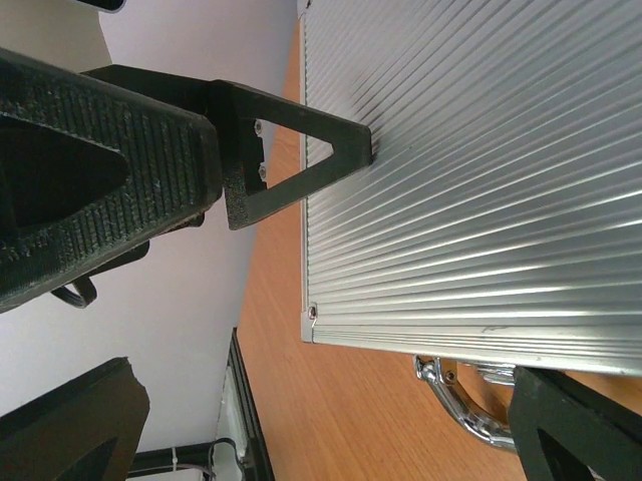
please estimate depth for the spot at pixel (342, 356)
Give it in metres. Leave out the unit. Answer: 0.290
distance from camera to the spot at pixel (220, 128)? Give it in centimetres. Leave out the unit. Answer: 17.0
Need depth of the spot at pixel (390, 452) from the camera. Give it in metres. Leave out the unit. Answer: 0.227
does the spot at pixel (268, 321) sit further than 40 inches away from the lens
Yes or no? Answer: No.
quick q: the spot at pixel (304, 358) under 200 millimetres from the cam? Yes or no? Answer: No.
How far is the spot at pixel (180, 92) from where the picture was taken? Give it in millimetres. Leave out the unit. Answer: 157
